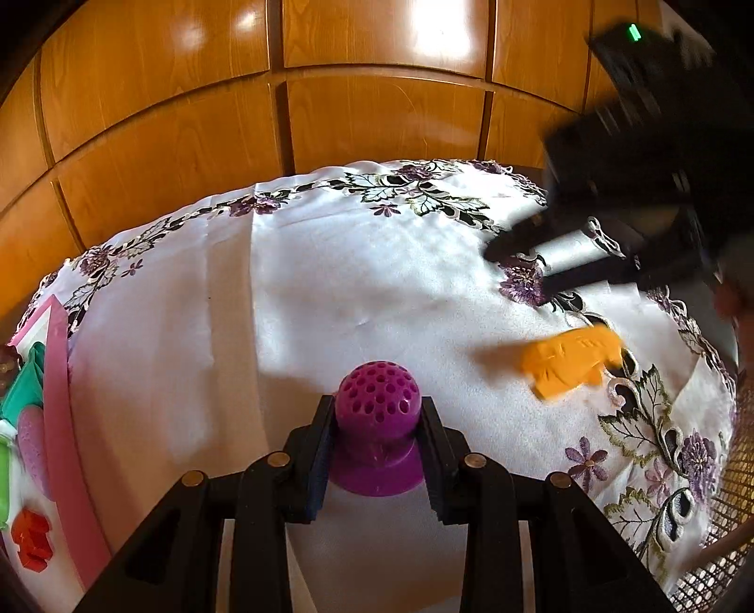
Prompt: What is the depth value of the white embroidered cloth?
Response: The white embroidered cloth appears at a camera distance of 0.162 m.

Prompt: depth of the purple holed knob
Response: From where the picture was taken, the purple holed knob is about 0.097 m away.

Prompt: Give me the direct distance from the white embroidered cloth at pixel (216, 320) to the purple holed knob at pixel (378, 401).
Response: As the crow flies, the white embroidered cloth at pixel (216, 320) to the purple holed knob at pixel (378, 401) is 0.123 m.

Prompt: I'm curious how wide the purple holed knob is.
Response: From the image, the width of the purple holed knob is estimated at 0.026 m.

